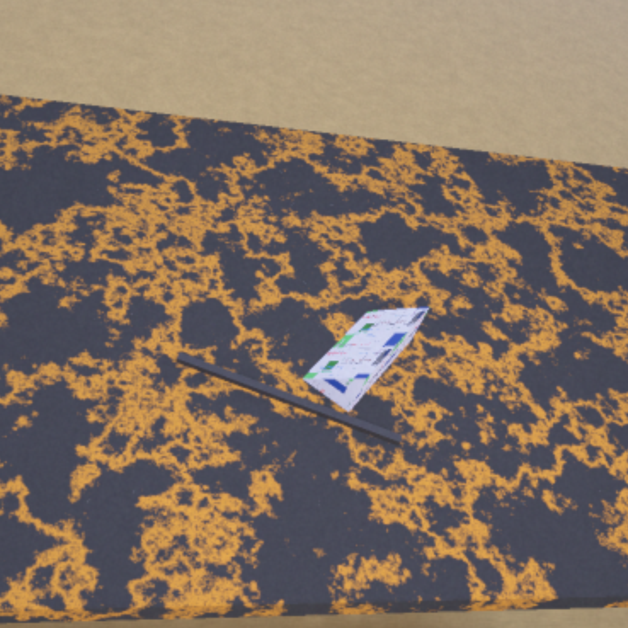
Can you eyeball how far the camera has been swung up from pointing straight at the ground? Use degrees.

Approx. 46 degrees.

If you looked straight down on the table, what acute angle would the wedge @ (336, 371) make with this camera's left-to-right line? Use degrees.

Approx. 57 degrees.

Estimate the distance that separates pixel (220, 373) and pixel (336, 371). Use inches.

Approx. 4.5 in.

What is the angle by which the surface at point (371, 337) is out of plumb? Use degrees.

Approx. 47 degrees.

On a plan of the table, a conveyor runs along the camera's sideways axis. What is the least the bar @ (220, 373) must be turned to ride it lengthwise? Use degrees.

Approx. 13 degrees.

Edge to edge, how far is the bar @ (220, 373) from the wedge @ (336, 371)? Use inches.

Approx. 0.4 in.

